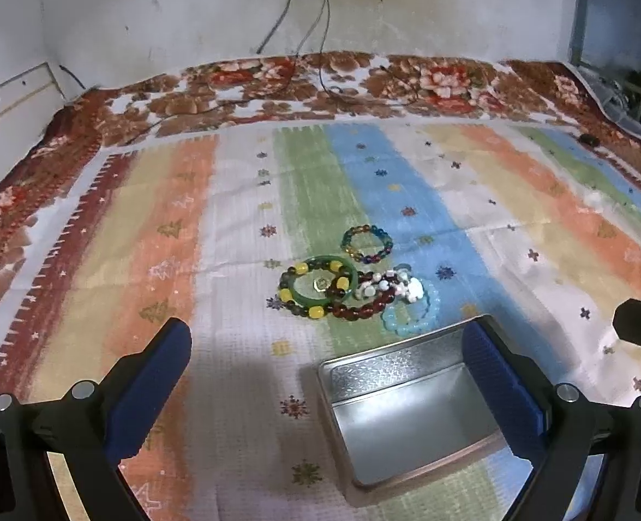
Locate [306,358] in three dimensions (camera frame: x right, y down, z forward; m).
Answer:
(-0.012, 0.087, 0.290)

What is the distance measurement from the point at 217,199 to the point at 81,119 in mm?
686

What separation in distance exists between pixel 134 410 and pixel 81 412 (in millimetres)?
15

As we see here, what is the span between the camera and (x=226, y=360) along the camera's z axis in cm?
28.3

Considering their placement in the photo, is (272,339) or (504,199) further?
(504,199)

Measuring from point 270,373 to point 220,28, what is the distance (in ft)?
3.515

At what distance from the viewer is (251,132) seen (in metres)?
0.658

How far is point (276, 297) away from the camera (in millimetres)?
345

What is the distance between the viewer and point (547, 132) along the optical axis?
73.0 centimetres

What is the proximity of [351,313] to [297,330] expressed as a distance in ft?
0.183

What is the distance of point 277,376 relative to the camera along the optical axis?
27.5 centimetres

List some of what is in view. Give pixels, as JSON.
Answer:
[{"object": "multicoloured bead bracelet", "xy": [367, 243]}, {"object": "green bangle", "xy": [320, 287]}]

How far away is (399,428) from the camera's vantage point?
0.778ft

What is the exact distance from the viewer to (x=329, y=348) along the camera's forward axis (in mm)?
299

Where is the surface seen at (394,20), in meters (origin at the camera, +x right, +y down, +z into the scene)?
(0.252, -0.807, 0.903)

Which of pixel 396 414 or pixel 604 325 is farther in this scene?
pixel 604 325

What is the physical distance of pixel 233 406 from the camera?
25.0 cm

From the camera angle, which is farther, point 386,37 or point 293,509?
point 386,37
